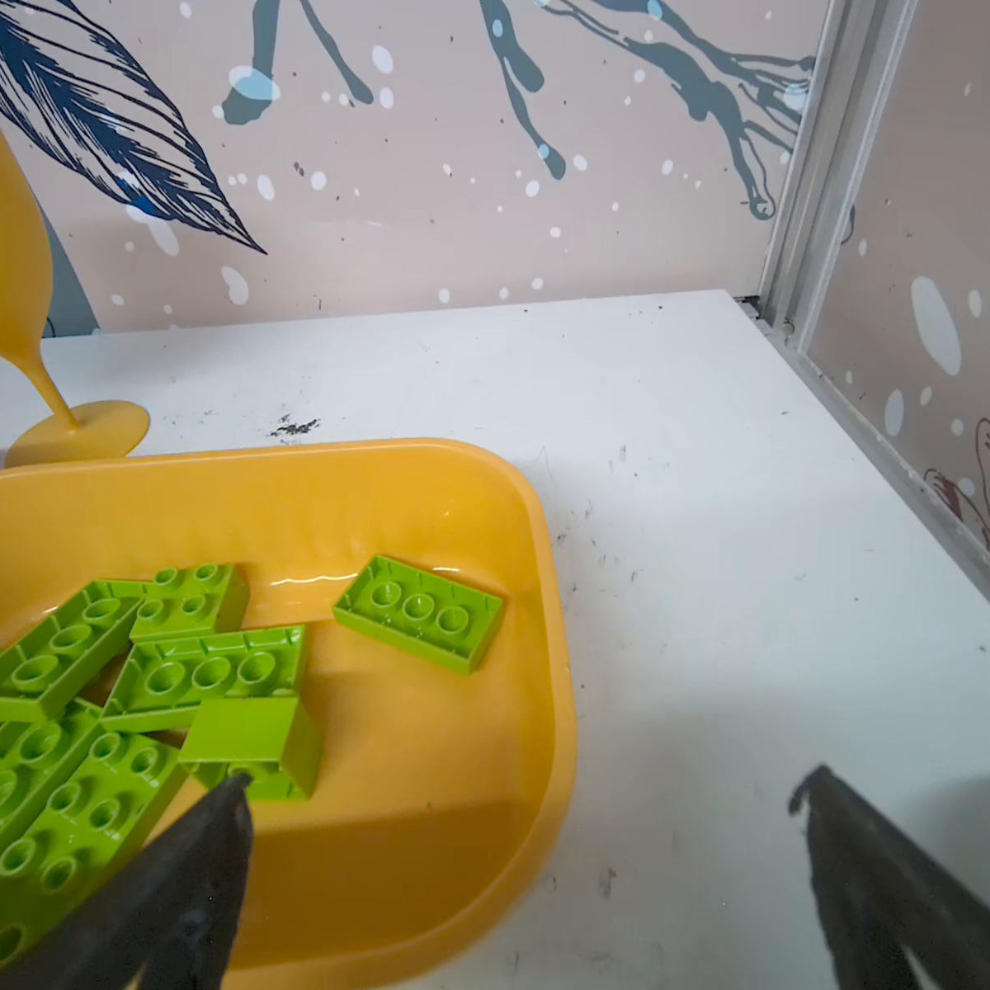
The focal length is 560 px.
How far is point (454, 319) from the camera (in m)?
0.443
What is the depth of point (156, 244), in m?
0.420
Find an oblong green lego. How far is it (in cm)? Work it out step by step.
Position in the image: (233, 665)
Edge pixels: (111, 691), (303, 668)
Apparent size = sqrt((303 - 111)^2 + (691 - 668)^2) = 193 px
True size: about 6.7 cm
Distance from the camera = focal length * true size / apparent size = 560 * 6.7 / 193 = 19.4 cm
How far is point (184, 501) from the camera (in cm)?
22.8
